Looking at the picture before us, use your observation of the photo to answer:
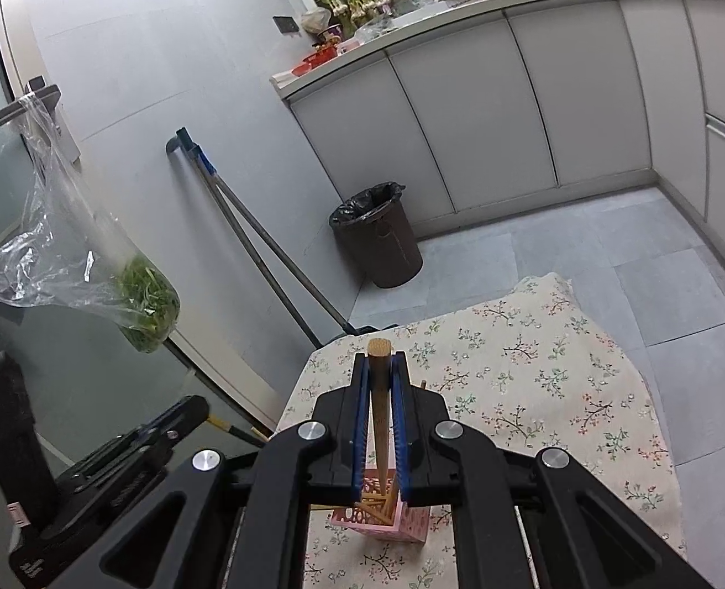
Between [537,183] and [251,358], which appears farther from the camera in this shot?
[537,183]

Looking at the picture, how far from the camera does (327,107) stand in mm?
1070

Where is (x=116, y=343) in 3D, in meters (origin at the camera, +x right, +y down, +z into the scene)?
(-0.375, 0.078, 0.415)

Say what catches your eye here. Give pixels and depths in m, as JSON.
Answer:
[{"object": "pink holder", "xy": [392, 521], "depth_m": 0.299}]

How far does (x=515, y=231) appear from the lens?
44.54 inches

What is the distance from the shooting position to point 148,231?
1.933ft

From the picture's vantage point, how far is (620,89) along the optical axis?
720 mm

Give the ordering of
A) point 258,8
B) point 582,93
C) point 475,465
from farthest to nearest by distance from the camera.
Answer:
1. point 258,8
2. point 582,93
3. point 475,465

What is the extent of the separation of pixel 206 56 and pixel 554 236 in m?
1.260

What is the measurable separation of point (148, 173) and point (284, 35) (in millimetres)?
1008

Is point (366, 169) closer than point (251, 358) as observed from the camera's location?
No

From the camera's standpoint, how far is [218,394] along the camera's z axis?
566 mm

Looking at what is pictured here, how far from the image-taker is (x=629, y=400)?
12.68 inches

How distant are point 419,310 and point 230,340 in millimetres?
596

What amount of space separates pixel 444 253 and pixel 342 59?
2.582 ft

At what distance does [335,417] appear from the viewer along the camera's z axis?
9.2 cm

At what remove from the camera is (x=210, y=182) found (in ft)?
2.109

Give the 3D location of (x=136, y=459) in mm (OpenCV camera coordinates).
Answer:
(-112, 82, 126)
